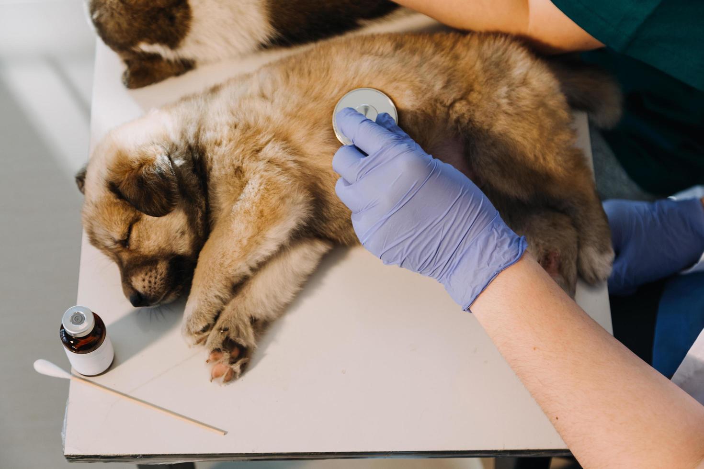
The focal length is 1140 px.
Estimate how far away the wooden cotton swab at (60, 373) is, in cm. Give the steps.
Endpoints: (33, 366), (227, 431)
Physical size ≈ 13.0 cm
Size in the image = √((227 - 33)² + (431 - 366)²) = 205 px
Depth = focal length · physical size / size in the image = 1140 · 13.0 / 205 = 72.3 cm
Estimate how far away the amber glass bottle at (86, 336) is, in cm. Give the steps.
Endpoints: (72, 306), (99, 375)
Physical size ≈ 4.6 cm
Size in the image = √((99 - 72)² + (375 - 306)²) = 74 px
Depth = focal length · physical size / size in the image = 1140 · 4.6 / 74 = 70.9 cm
